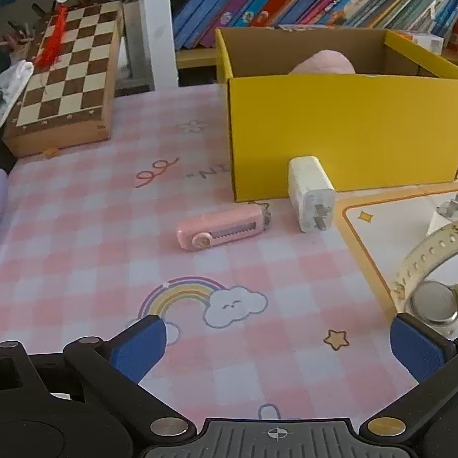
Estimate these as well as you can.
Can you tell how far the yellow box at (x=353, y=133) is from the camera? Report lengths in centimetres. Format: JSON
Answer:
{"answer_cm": 31.2}
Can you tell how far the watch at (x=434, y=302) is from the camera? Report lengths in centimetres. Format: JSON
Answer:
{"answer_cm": 23.7}
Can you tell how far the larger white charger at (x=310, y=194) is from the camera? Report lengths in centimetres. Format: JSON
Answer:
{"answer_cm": 28.6}
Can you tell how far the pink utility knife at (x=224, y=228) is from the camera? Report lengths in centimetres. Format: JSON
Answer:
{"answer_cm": 28.8}
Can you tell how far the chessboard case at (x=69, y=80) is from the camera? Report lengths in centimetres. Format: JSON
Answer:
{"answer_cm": 41.3}
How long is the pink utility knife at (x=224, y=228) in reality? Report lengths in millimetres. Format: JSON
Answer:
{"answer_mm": 75}
